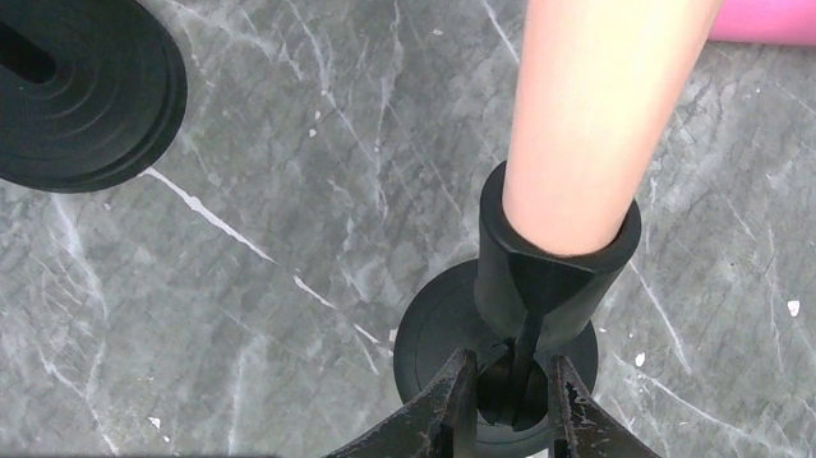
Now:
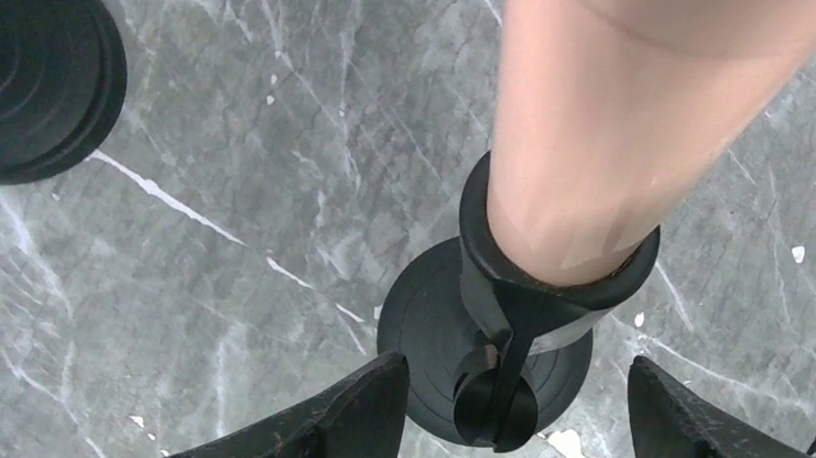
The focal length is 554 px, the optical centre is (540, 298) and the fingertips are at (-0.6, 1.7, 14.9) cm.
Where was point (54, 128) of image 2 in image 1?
[116, 144]
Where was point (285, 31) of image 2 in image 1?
[332, 73]
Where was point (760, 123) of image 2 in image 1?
[761, 183]
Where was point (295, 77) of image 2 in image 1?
[337, 114]
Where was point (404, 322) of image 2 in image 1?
[418, 342]
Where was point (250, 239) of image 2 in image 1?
[281, 257]
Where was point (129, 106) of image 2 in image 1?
[185, 130]
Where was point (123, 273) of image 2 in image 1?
[159, 281]
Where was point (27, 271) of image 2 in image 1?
[71, 272]
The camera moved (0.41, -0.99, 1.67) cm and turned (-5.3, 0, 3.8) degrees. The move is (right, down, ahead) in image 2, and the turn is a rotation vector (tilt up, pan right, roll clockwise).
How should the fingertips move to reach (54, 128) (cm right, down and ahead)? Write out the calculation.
Match in image 1: (116, 144)
Lens distortion: small
Without the rotation = (116, 144) rotated by (5.3, 0, -3.8) degrees = (93, 117)
Shift in x = 93 − 54 = 39 px
Pixels from centre = 93 − 540 = -447 px
Depth = (focal length × move right − pixels from centre × move ahead) / shift = (554 × 0.41 − (-447) × 1.67) / 39 = (227.14 − (-746.49)) / 39 = 973.63 / 39 = 25.0 cm
Right of the camera ≈ -22.3 cm
Down from the camera ≈ -7.8 cm
Offset = (right, down, depth) − fingertips = (-22.3, -7.8, 25.0) − (-0.6, 1.7, 14.9) = (-21.7, -9.5, 10.1) cm
Between the fingers? no
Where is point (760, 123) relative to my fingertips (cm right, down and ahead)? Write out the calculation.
Match in image 1: (761, 183)
Lens distortion: small, but the shift is too small to rely on once the turn is undone
Depth by eye ≈ 32.4 cm
Right of the camera = (x − centre x) × depth / focal length = (760 − 540) × 32.4 / 554 = 12.9 cm
Down from the camera = (y − centre y) × depth / focal length = (123 − 298) × 32.4 / 554 = -10.2 cm
Offset = (right, down, depth) − fingertips = (12.9, -10.2, 32.4) − (-0.6, 1.7, 14.9) = (13.5, -11.9, 17.5) cm
Between the fingers? no
